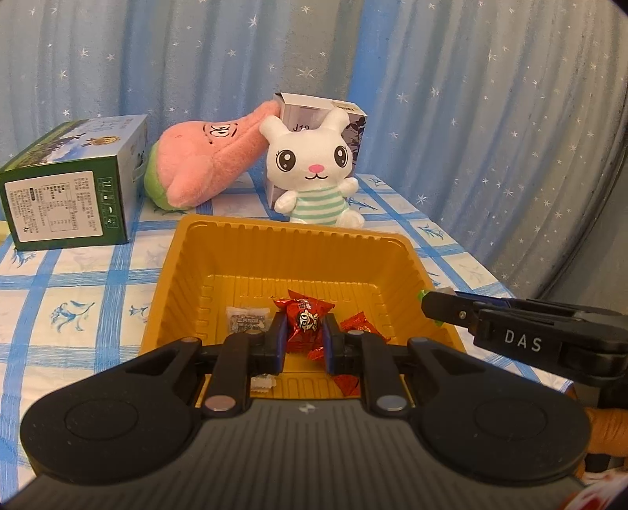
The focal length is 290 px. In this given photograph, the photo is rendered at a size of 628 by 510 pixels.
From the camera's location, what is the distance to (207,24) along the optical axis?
18.65 inches

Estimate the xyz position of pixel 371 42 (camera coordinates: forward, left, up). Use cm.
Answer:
(55.2, -15.1, 48.2)

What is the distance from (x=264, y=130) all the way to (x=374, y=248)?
227 millimetres

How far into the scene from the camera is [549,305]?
14.6 centimetres

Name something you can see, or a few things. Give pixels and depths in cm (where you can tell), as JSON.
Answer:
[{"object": "grey box", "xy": [314, 114], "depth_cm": 40.7}, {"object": "white bunny plush", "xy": [314, 169], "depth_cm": 37.6}, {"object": "yellow plastic tray", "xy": [290, 243], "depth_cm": 33.0}, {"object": "green-and-white box", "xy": [74, 184], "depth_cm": 27.3}, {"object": "red wrapped candy", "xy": [306, 320]}, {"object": "pink plush", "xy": [204, 161], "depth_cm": 38.7}]

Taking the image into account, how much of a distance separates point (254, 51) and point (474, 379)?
0.70 metres

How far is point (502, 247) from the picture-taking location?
100.2 centimetres

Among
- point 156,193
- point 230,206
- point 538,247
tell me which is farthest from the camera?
point 538,247

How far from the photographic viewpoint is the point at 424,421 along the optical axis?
0.168 ft

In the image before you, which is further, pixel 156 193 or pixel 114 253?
pixel 156 193

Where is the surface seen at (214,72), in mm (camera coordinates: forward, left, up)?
(558, 209, 401)

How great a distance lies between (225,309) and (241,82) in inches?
21.36

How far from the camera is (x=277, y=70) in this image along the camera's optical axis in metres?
0.52

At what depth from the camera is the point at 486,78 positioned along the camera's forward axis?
1.824 ft

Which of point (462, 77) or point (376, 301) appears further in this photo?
point (462, 77)

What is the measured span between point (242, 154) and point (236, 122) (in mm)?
59

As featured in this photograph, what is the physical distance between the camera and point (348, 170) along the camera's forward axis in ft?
1.32

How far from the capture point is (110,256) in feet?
1.06
